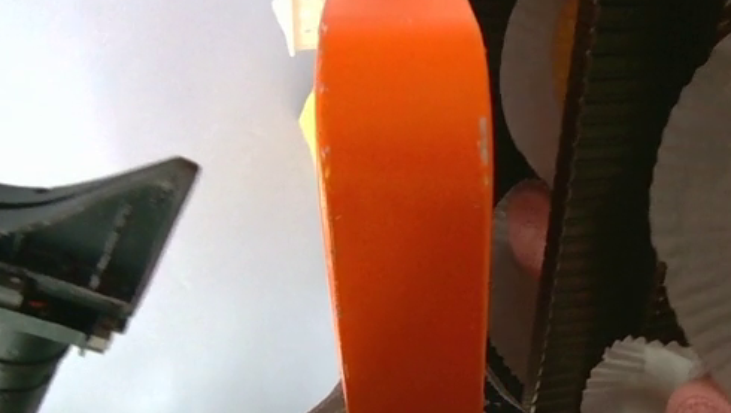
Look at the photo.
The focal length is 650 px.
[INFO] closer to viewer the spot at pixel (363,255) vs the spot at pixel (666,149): The spot at pixel (363,255)
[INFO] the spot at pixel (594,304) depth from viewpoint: 22 cm
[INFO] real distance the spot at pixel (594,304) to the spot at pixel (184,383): 86 cm
